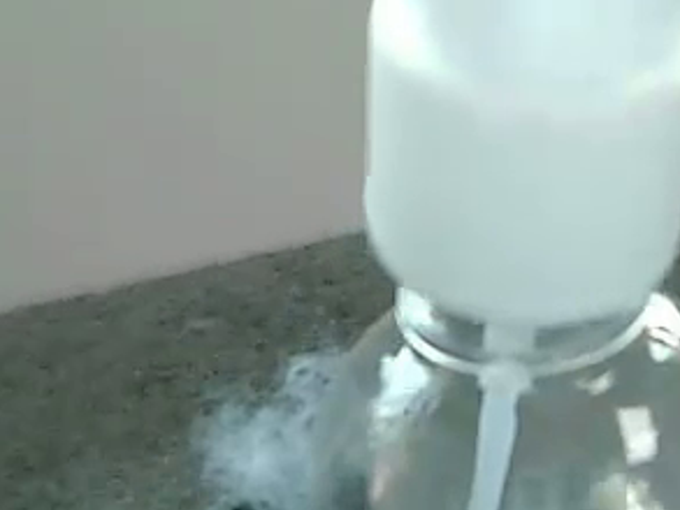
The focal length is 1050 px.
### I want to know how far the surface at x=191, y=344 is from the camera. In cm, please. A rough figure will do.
Around 41 cm

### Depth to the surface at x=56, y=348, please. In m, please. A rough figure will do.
Around 0.41 m

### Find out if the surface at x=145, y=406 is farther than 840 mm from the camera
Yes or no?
No

